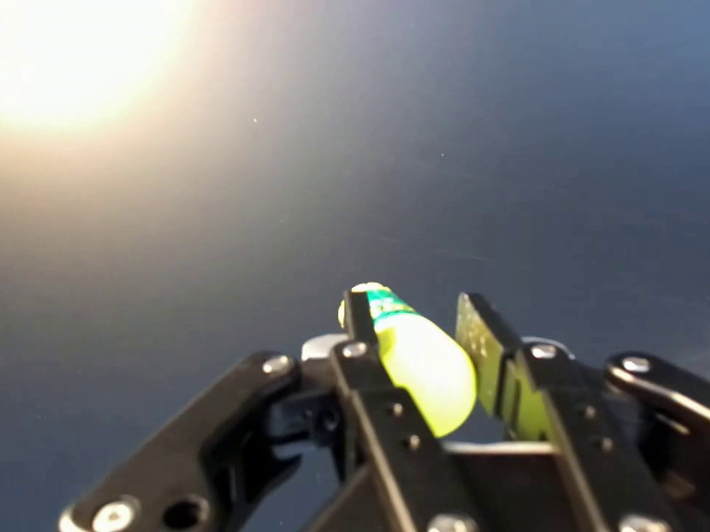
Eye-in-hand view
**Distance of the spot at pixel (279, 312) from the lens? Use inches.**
16.4 in

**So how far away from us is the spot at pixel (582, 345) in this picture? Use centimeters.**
43.1 cm

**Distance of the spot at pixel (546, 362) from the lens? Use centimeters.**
12.5 cm

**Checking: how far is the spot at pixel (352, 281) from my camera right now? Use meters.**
0.417 m

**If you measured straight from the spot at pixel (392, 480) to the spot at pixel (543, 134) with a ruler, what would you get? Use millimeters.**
377 mm

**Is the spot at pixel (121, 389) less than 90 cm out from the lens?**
yes

